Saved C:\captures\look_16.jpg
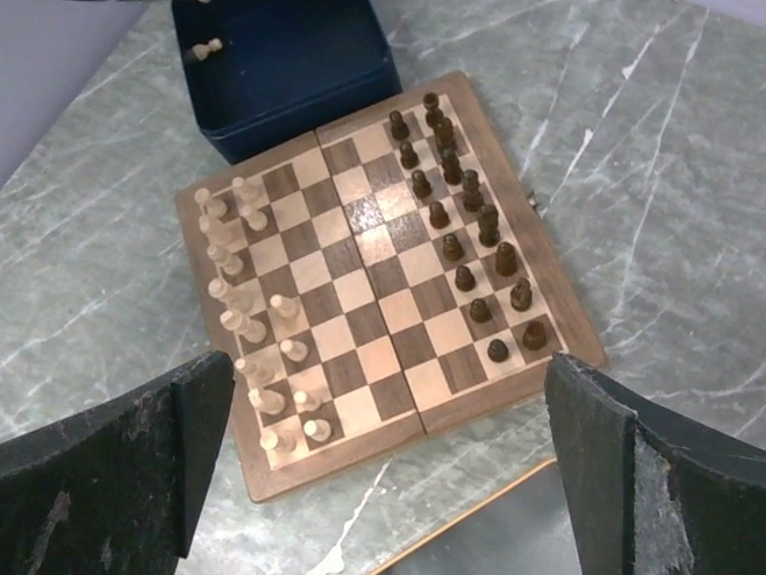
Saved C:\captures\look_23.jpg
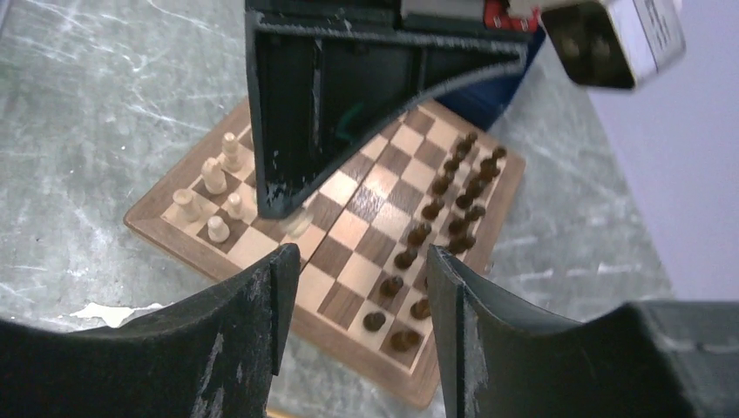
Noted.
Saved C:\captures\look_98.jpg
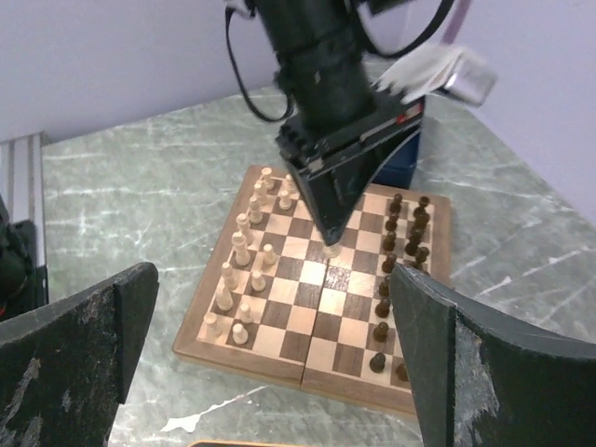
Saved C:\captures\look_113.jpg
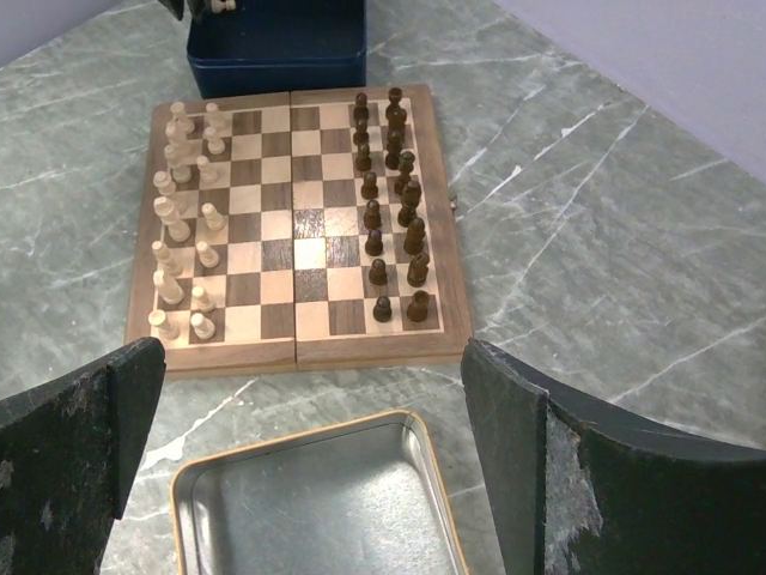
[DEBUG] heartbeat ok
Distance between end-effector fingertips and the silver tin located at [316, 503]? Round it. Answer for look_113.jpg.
I estimate 28cm.
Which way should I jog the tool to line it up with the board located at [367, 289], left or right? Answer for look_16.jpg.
Hmm, left.
